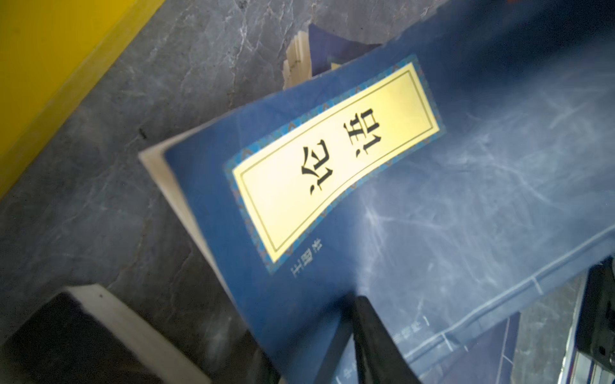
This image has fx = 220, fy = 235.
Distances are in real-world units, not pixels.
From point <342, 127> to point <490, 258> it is 8.7 centimeters.
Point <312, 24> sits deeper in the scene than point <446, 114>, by 4.6 centimeters.
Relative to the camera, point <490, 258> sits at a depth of 9.8 centimeters.
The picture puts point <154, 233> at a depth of 10.9 centimeters.
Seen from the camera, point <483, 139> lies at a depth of 9.5 centimeters.
